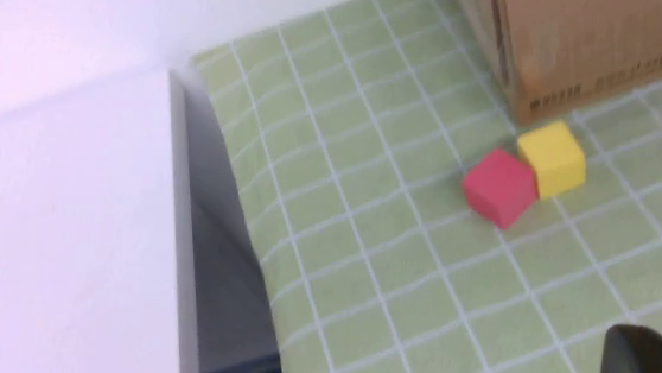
<question>Would the yellow cube near (549,149) be in the half of this photo touching the neighbouring image if the neighbour went on the left?
(A) no (B) yes</question>
<answer>(A)</answer>
<question>I want a half-size crop that excludes the yellow cube near (549,149). Which half do I discard, left or right?
(A) right (B) left</question>
<answer>(A)</answer>
